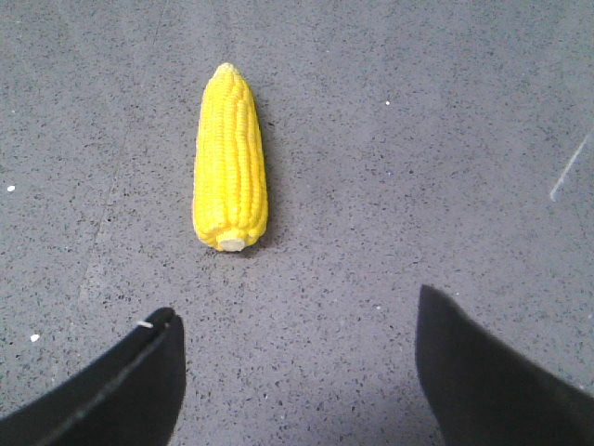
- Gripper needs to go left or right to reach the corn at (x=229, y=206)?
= left
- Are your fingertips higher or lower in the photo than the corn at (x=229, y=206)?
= lower
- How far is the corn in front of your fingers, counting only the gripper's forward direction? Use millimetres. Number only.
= 181
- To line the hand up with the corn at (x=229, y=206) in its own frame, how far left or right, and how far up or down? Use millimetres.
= 46 left and 30 down
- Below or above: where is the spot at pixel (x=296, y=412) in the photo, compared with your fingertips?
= below
